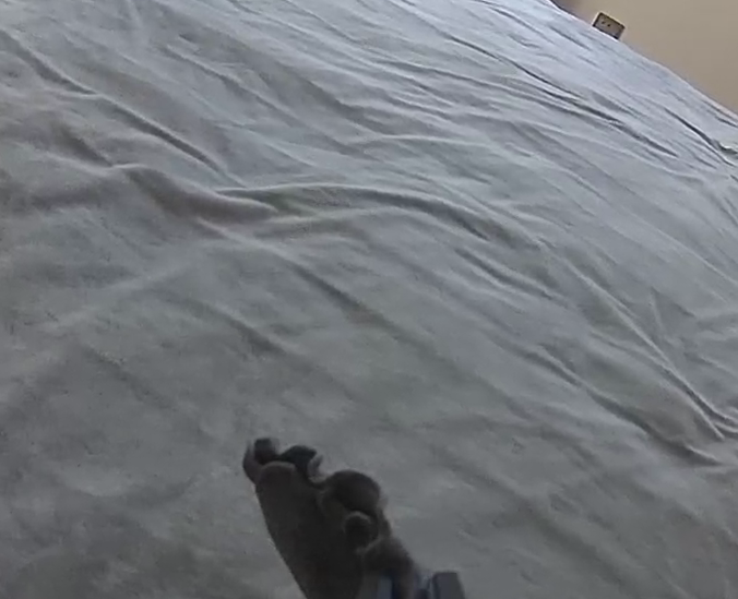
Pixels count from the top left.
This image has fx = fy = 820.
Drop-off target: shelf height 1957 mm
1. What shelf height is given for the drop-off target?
1957 mm
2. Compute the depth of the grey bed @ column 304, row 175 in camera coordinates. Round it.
around 20 in
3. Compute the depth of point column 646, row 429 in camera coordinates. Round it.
around 17 in
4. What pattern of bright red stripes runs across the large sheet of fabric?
None; it's plain greyish fabric.
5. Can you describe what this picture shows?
A wrinkled grey cloth, like a bed cover, fills most of the view, with a dark gripper-like object with rounded lumps at the bottom and a beige wall with an outlet at the top right.
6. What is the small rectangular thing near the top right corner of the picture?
A wall socket
